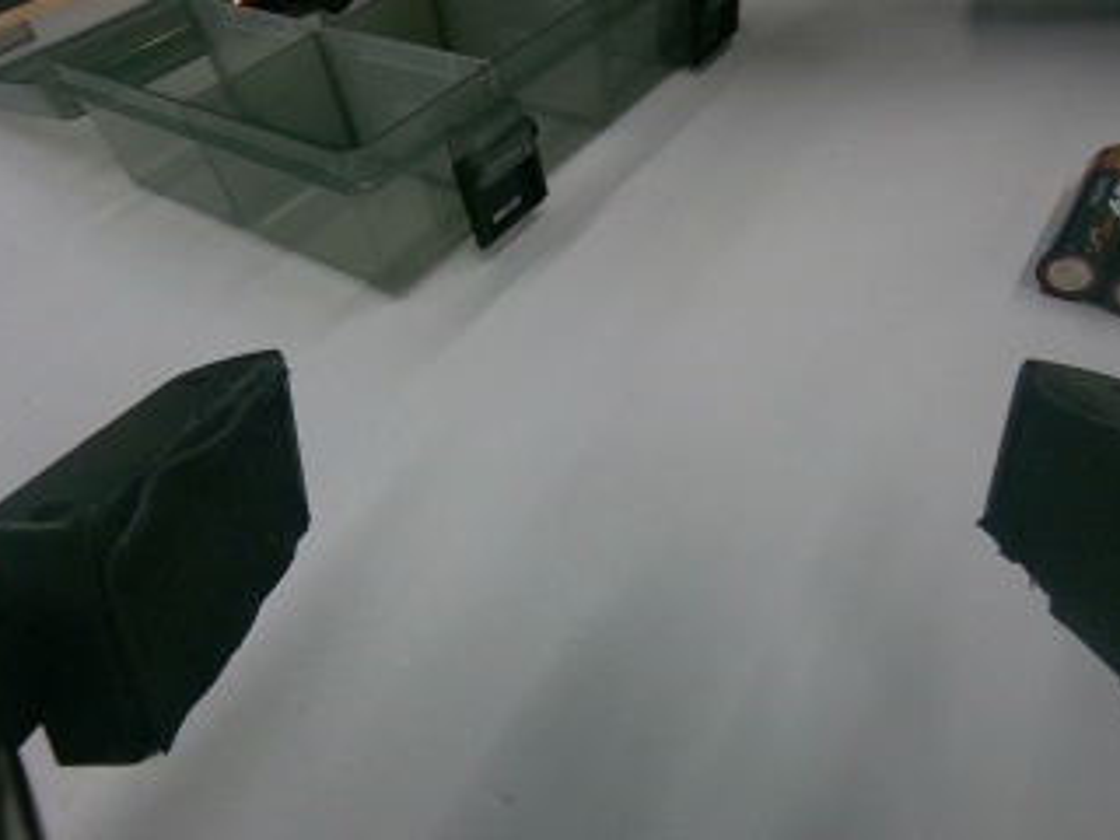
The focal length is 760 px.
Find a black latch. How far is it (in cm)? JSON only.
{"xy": [495, 148], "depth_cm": 18.8}
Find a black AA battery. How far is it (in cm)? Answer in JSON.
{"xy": [1072, 267], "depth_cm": 17.0}
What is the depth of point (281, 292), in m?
0.204
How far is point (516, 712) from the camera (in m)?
0.124
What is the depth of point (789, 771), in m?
0.115
